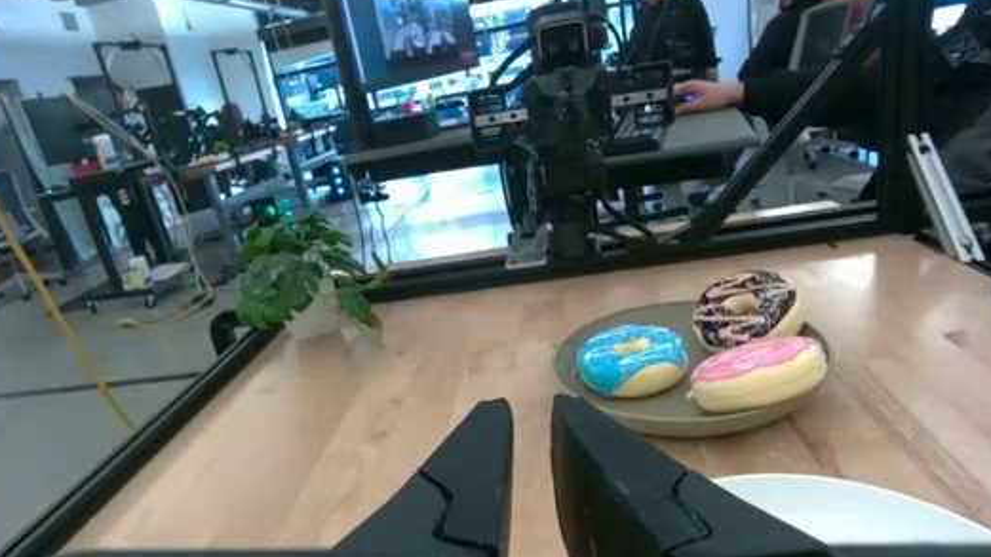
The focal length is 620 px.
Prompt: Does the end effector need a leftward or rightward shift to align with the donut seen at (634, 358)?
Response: right

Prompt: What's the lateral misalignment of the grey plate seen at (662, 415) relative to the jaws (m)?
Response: right by 0.122 metres

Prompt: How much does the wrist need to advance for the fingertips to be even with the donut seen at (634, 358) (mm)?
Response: roughly 307 millimetres

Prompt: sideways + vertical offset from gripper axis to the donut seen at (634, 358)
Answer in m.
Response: right by 0.109 metres, down by 0.132 metres

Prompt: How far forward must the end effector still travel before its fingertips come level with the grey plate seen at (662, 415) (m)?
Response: roughly 0.271 metres

